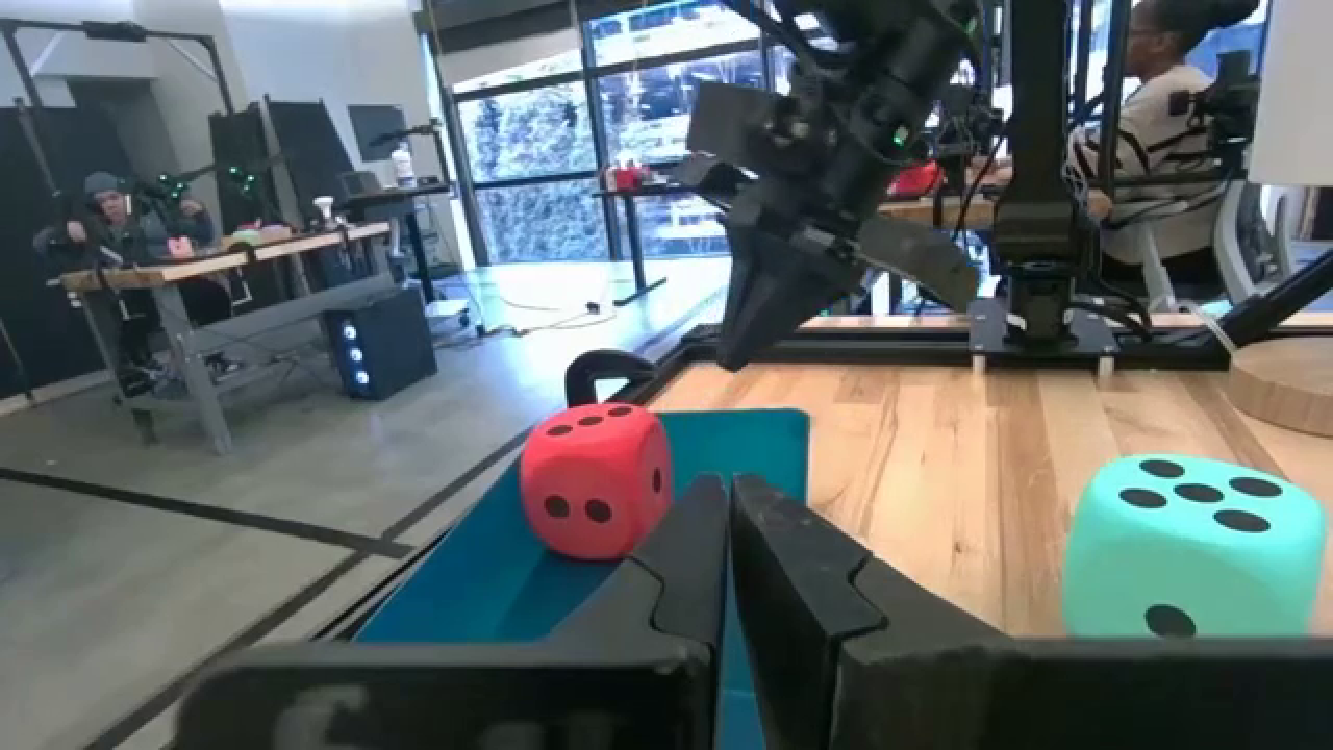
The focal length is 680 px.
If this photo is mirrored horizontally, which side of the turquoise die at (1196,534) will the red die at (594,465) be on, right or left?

right

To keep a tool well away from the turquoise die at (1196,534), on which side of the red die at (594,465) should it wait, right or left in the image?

left

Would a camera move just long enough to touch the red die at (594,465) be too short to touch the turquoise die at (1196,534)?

no

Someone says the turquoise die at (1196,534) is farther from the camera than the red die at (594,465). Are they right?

no

